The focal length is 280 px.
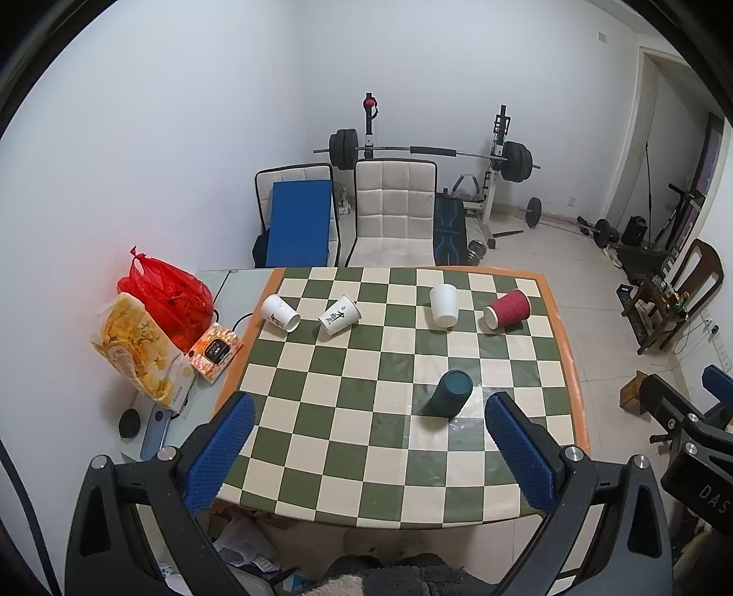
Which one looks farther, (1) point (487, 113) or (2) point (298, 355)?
(1) point (487, 113)

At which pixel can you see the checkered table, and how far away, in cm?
[348, 413], 56.6 cm

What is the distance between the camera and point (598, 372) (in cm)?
129.8

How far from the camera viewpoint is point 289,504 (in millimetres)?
437

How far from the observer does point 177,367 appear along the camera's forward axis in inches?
21.47

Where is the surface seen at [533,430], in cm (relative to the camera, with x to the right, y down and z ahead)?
(5.5, 3.9, 7.6)

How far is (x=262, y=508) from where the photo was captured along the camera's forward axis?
0.43 metres

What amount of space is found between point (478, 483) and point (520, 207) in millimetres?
2662

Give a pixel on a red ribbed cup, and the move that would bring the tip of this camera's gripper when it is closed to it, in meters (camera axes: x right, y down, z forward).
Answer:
[506,308], offset (0.346, -0.041, 0.513)

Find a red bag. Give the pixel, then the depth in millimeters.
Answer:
[167,300], 590 millimeters

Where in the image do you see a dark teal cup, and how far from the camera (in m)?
(448, 394), 0.485 m

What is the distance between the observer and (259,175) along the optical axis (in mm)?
1225

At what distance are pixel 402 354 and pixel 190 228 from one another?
835 mm

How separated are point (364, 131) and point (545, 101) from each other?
1.59m

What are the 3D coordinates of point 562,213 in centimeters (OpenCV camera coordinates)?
(201.7, -101.8, 229.3)

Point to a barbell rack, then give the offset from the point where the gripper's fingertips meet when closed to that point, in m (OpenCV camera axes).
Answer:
(434, 151), offset (0.474, -1.192, 1.636)

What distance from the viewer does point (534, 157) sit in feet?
6.27

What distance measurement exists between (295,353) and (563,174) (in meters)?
2.79

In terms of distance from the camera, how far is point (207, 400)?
22.95 inches

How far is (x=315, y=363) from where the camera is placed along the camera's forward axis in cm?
64.8

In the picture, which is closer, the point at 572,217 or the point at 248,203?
the point at 248,203

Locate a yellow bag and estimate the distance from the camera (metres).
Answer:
(138, 353), 0.437 metres

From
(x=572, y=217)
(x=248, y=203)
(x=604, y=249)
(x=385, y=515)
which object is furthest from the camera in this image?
(x=572, y=217)
